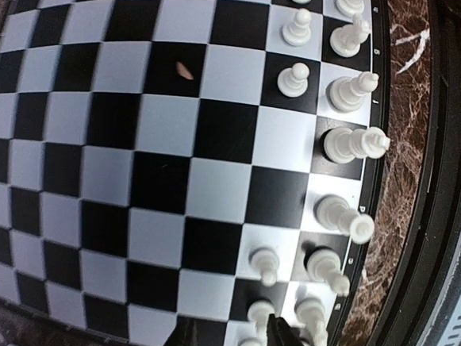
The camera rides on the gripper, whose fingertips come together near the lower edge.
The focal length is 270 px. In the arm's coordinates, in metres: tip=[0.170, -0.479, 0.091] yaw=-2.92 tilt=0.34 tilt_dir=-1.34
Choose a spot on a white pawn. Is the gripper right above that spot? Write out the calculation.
White pawn: at (293, 78)
Spot straight below the gripper: (231, 274)
Error right in the image ≈ 0.031 m
Error up in the image ≈ 0.102 m
Image right, in the arm's axes = (cos(yaw), sin(yaw)) = (cos(-2.92), sin(-2.92)) = (-0.976, -0.220)
Image up, in the arm's axes = (-sin(yaw), cos(yaw)) = (0.220, -0.976)
Move = error right × image right + error up × image up = 0.031 × (-0.976, -0.220) + 0.102 × (0.220, -0.976) = (-0.008, -0.106) m
New position = tip + move = (0.170, -0.479) + (-0.008, -0.106) = (0.162, -0.585) m
Length of the move = √((-0.008)² + (-0.106)²) = 0.106 m
Lined up (within 0.02 m)? 0.106 ≥ 0.02, so no
